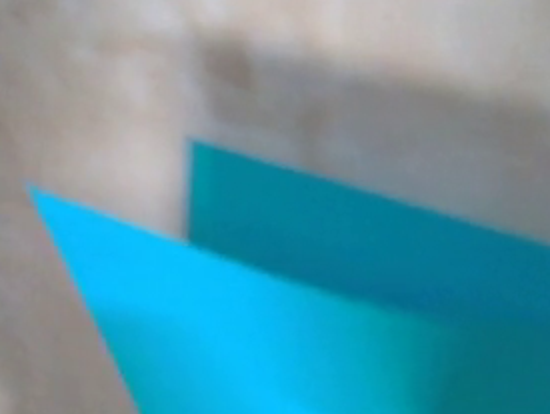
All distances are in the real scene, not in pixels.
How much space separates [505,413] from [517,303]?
16 millimetres

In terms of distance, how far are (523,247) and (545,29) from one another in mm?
28

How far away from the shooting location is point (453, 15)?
10.5cm

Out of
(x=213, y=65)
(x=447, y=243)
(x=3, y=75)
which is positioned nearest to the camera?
(x=447, y=243)

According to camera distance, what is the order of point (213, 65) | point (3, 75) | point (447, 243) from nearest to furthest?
point (447, 243)
point (213, 65)
point (3, 75)

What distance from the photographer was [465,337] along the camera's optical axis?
0.107 m

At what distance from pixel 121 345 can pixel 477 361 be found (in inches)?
3.81

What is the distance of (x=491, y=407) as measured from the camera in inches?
4.15

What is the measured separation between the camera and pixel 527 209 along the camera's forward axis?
0.101 m

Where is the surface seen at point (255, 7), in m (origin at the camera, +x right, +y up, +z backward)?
(-0.003, 0.033, -0.133)

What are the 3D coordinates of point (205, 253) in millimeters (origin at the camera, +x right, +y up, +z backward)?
(-13, -9, -152)

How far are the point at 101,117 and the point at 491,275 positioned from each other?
0.326ft

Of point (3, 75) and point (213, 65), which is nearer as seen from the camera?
point (213, 65)

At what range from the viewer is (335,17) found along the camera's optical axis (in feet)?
0.397

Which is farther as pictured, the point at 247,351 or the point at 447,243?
the point at 247,351

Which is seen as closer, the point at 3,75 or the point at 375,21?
the point at 375,21

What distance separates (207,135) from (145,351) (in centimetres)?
5.3

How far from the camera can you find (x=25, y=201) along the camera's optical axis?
0.673 ft

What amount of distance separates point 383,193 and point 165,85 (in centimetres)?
5.6

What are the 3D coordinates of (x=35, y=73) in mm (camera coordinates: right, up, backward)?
(-56, 31, -192)

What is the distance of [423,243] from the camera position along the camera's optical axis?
0.114 meters

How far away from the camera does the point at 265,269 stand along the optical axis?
14.0 cm

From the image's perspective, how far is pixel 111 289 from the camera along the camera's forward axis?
180mm
